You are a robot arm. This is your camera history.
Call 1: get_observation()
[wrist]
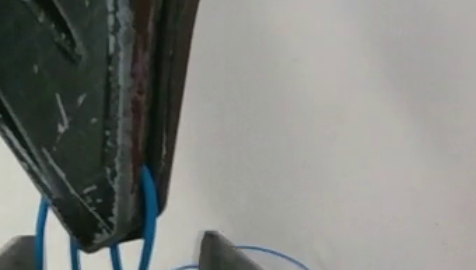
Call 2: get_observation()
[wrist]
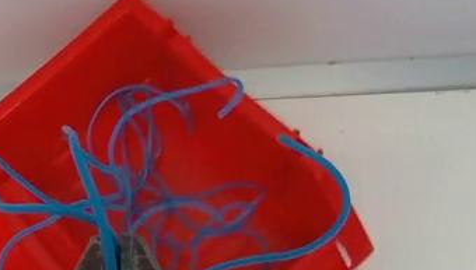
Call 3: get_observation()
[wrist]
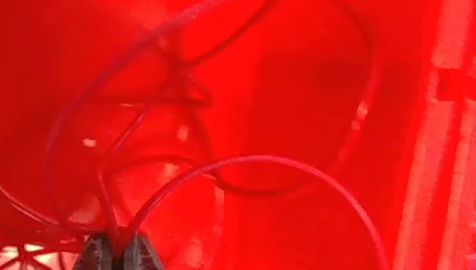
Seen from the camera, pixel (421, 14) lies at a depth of 15cm.
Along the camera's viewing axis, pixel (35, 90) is 18cm out.
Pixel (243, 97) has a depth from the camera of 21cm.
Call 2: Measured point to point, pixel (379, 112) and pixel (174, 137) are 12cm apart.
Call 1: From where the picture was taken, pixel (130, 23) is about 9cm away.
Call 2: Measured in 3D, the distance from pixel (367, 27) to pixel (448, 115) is 7cm.
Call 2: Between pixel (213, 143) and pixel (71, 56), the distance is 10cm.
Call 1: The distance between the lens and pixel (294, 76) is 45cm.
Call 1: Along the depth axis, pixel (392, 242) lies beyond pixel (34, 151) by 31cm.
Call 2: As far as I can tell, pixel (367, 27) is 37cm from the camera.
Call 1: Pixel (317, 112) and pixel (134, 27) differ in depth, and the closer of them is pixel (134, 27).
